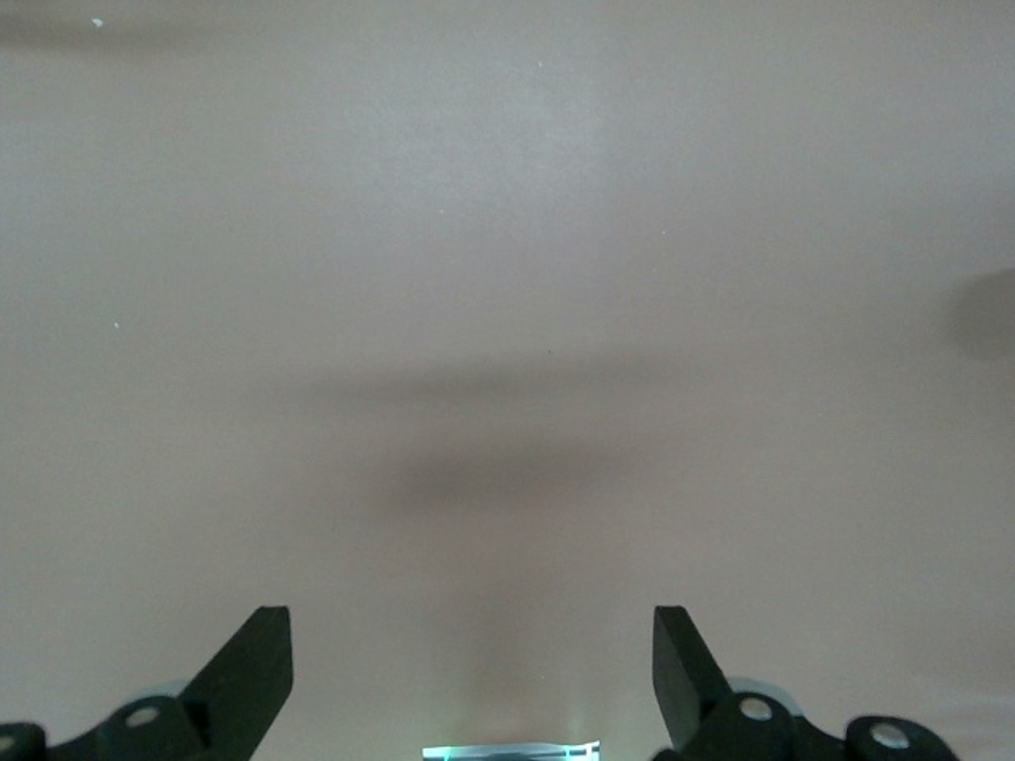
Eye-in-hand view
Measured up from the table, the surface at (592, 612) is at 0.0 cm.
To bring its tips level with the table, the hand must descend 41.0 cm.
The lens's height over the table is 55.1 cm.
